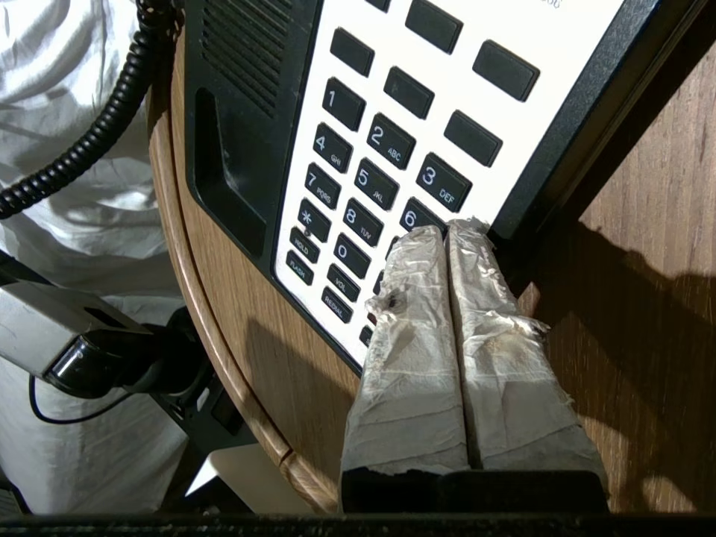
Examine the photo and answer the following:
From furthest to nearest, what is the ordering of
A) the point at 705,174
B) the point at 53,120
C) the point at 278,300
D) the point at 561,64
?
the point at 53,120 → the point at 278,300 → the point at 705,174 → the point at 561,64

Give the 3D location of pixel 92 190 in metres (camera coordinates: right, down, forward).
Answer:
(-0.269, -0.079, 0.508)

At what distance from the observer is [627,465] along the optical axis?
0.15 m

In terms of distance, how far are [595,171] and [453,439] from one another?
102 mm

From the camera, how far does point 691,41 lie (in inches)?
4.40

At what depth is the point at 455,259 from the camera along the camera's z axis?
0.348 ft

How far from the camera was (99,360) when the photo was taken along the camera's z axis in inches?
20.97

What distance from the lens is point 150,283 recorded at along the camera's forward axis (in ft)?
2.25

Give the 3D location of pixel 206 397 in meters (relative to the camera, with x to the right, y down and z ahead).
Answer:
(-0.198, 0.170, 0.645)

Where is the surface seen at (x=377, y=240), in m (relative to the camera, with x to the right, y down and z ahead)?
(0.006, -0.009, 0.149)

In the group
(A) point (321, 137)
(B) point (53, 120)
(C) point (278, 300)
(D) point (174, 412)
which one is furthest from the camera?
(D) point (174, 412)

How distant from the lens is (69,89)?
42.3 cm

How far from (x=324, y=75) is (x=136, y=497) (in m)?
1.32

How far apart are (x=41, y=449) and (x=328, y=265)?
0.98 m

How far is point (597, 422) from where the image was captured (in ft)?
0.51

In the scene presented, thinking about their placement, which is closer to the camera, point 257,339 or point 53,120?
point 257,339

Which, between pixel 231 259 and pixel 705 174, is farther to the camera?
pixel 231 259

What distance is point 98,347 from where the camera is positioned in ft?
1.73

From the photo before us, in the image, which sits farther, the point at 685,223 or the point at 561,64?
the point at 685,223

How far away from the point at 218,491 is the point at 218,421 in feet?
1.07

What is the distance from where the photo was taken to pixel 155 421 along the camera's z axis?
1.04 meters

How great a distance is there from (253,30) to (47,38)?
1.085 feet

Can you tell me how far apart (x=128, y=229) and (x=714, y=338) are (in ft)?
1.98
